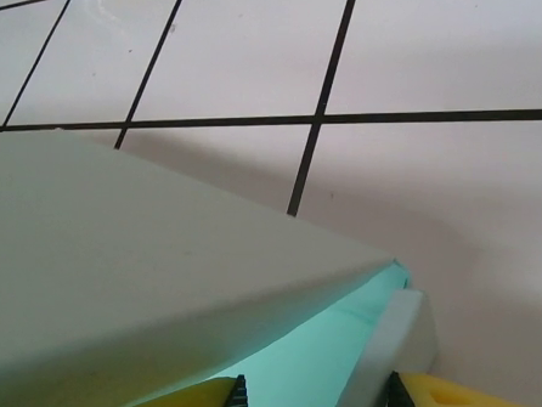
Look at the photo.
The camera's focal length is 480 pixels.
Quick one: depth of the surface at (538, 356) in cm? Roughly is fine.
11 cm
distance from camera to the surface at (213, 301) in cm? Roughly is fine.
8 cm
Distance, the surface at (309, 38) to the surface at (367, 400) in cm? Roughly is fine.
15 cm
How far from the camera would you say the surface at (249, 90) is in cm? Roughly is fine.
20 cm
